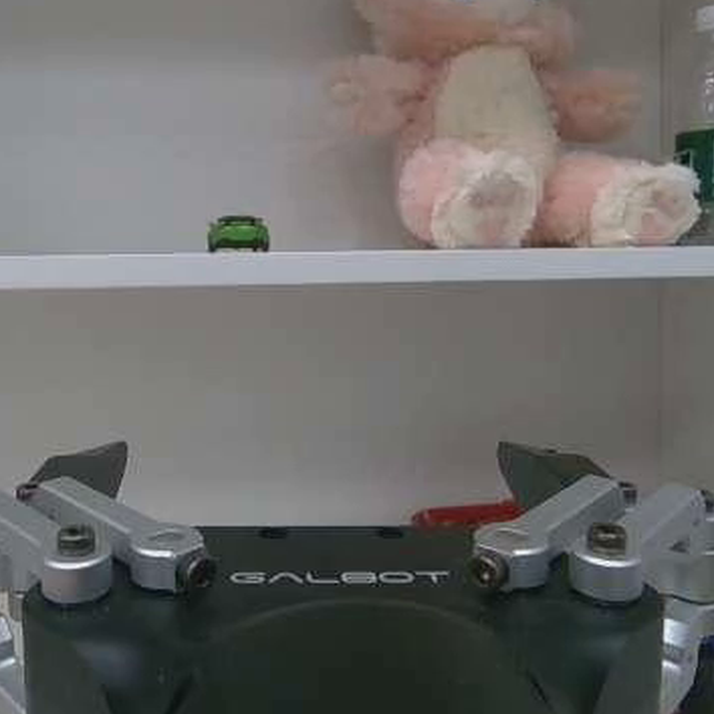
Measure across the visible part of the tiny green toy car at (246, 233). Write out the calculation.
True span ≈ 3.9 cm
Endpoints: (208, 233), (269, 233)
Apparent span = 269 - 208 = 61 px
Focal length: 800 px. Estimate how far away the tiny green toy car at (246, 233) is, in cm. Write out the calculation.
Distance from the camera = focal length * true span / apparent span = 800 * 3.9 / 61 = 51.1 cm
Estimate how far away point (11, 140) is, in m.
0.66
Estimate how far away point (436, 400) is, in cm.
70.8
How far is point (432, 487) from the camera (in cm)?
71.0
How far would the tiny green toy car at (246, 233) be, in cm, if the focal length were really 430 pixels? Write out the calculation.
Distance from the camera = focal length * true span / apparent span = 430 * 3.9 / 61 = 27.5 cm
